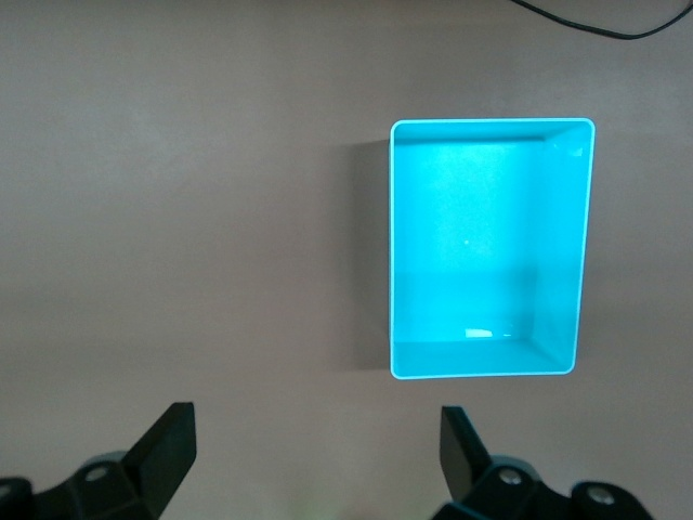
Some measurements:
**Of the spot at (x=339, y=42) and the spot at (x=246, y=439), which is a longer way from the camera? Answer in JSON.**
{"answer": "spot at (x=246, y=439)"}

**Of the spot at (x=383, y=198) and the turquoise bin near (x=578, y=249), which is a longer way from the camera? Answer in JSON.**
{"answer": "spot at (x=383, y=198)"}

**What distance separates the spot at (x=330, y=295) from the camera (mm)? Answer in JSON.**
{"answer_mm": 619}

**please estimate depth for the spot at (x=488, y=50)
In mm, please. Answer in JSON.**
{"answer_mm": 562}

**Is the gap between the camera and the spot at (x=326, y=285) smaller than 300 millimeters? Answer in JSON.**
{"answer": false}

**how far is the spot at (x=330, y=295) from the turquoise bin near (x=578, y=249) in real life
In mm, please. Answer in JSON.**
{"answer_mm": 335}

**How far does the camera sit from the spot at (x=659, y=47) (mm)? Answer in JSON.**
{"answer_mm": 565}

